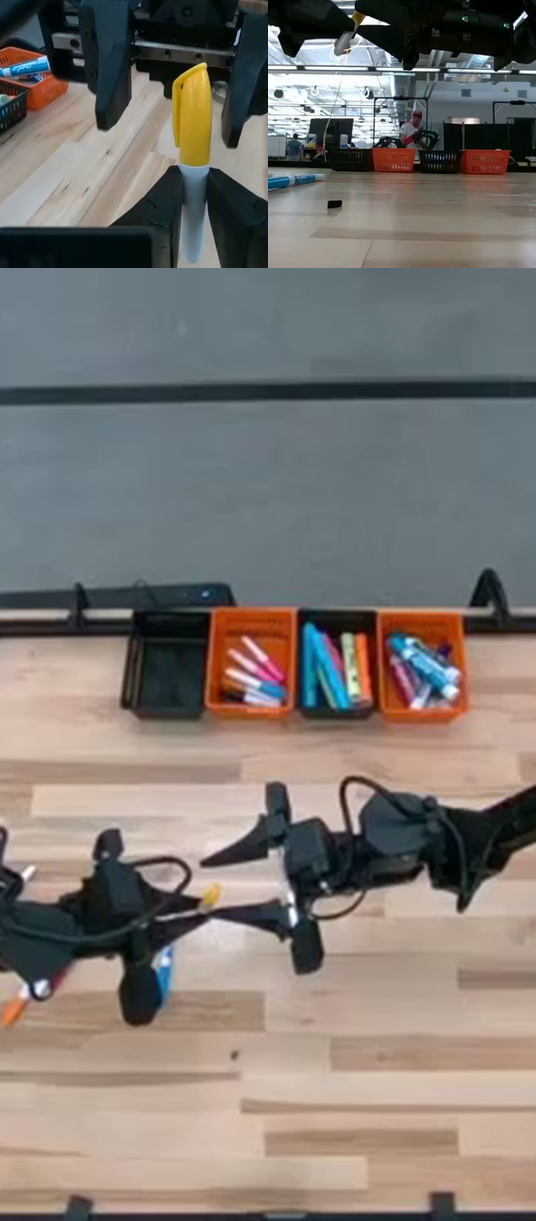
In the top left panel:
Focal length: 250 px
the point at (17, 87)-the marker at (192, 134) closer to camera - The marker at (192, 134).
measured depth of the point at (132, 80) - 577 mm.
the point at (184, 170) camera range - 96 mm.
farther from viewpoint the point at (244, 80) vs the point at (235, 171) - The point at (235, 171).
the point at (166, 15) → the marker at (192, 134) length - 92 mm.
the point at (182, 57) camera range - 150 mm.
direct distance the point at (132, 80)–the point at (17, 87) - 241 mm.
